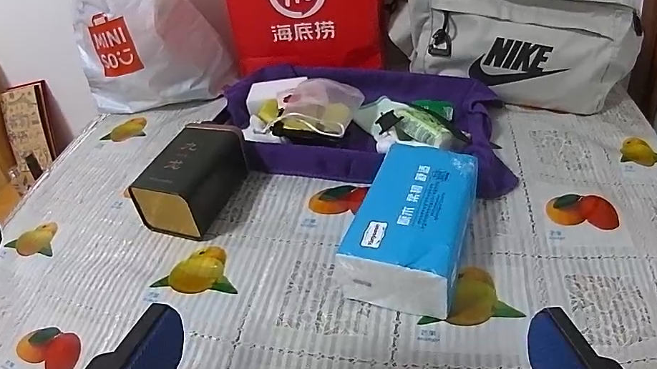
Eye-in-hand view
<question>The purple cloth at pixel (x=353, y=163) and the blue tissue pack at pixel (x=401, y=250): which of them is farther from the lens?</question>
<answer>The purple cloth</answer>
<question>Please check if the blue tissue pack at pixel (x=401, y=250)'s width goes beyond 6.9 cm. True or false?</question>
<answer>True</answer>
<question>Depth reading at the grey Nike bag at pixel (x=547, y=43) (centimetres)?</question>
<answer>53.6 cm</answer>
